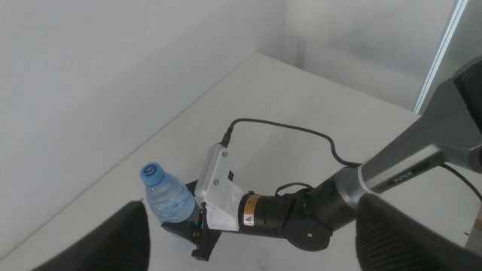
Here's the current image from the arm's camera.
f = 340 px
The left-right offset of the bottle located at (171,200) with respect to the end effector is 10.3 centimeters to the left.
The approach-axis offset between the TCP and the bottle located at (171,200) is 32.0 centimeters.
